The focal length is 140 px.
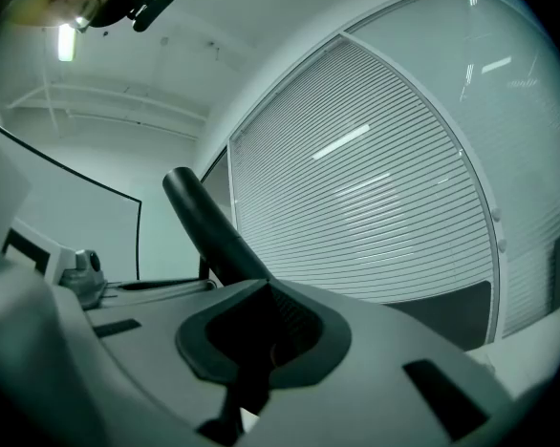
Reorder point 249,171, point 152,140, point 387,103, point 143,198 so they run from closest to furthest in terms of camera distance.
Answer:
point 387,103 → point 249,171 → point 143,198 → point 152,140

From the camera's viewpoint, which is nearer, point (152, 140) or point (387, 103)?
point (387, 103)

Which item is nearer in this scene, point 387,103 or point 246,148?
point 387,103

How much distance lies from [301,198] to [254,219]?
37.0cm

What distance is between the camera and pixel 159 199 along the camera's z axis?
144.2cm

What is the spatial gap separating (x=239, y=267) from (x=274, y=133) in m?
0.936

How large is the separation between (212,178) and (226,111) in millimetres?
848

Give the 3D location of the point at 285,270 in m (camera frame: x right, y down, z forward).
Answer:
(0.029, 0.251, 0.751)

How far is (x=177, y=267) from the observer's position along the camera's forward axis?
1.401 metres

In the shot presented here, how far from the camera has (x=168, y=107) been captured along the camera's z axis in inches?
53.96

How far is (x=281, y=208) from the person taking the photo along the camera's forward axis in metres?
0.779

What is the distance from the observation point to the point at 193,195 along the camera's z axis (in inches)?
5.51

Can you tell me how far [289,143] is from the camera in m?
0.749

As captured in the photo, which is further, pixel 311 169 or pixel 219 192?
pixel 219 192

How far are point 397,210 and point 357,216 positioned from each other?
0.144 m

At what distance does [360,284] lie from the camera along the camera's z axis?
500mm

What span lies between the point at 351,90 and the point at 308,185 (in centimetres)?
52.7

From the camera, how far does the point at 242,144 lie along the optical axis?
1.080 meters

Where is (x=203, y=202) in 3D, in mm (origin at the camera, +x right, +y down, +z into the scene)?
(-82, -22, 142)

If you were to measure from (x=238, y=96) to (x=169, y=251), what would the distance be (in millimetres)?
1873

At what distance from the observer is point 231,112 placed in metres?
1.214

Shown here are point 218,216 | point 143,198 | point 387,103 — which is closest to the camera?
point 218,216

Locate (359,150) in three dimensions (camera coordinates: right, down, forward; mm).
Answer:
(326, -290, 502)
